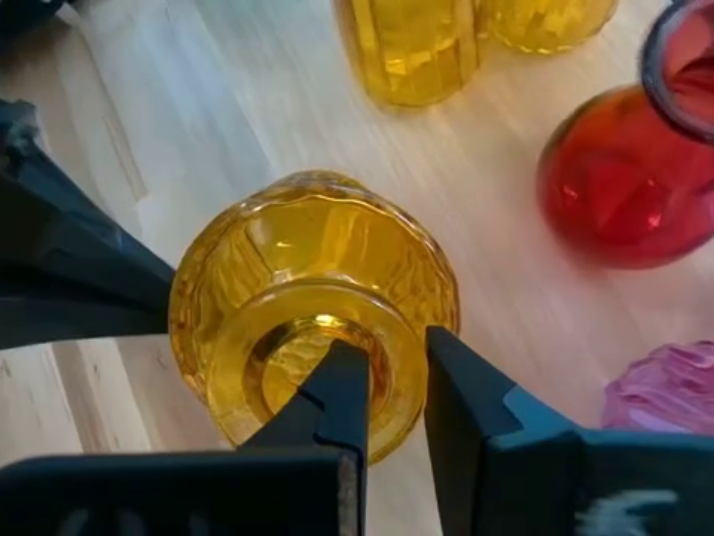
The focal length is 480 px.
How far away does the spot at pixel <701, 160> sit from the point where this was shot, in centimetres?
13.5 centimetres
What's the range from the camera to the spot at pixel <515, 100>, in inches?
8.8 inches
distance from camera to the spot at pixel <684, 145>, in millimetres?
133 millimetres
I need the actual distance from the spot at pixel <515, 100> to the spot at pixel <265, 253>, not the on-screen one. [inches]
6.4 inches
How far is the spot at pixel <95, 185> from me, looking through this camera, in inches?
12.5 inches
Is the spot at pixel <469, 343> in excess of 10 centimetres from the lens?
yes
